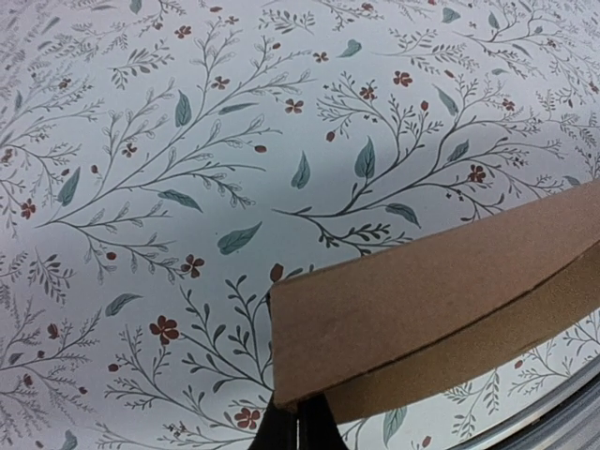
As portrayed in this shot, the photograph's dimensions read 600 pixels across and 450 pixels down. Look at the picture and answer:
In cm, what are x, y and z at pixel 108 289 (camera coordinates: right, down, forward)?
(-13.0, 4.7, 19.1)

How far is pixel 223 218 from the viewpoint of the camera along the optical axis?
0.204 meters

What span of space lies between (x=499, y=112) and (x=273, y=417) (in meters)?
0.281

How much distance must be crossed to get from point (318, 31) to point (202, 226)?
0.190 metres

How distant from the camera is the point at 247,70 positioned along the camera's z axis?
23.2cm

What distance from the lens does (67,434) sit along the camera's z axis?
0.530 feet

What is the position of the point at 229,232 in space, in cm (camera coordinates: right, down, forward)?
(-4.3, 0.8, 20.2)

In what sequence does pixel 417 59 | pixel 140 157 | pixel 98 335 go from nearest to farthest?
1. pixel 98 335
2. pixel 140 157
3. pixel 417 59

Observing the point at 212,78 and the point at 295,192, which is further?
the point at 212,78

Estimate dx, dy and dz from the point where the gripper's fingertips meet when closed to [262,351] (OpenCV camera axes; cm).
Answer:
(-2.1, 2.7, 9.1)

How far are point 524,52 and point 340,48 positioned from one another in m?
0.211

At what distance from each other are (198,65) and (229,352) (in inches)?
8.62

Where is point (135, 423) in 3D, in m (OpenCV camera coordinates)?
(-0.110, 0.138, 0.169)

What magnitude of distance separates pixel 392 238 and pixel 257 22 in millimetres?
217

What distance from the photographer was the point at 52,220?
0.662 feet

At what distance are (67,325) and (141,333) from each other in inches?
2.57

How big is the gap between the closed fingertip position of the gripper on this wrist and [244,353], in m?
0.101

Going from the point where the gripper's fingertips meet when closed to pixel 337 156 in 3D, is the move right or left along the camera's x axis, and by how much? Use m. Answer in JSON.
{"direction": "right", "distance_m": 0.027}

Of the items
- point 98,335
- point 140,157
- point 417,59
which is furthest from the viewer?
point 417,59

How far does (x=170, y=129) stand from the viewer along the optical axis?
0.219m

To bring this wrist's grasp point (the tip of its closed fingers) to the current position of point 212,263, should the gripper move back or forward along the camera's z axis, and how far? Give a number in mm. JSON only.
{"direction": "forward", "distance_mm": 104}

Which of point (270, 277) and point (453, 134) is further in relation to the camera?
point (453, 134)

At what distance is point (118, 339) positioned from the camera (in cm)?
18.3

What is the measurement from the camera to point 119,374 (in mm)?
177

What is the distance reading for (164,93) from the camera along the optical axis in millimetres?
227

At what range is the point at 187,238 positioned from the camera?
200 mm
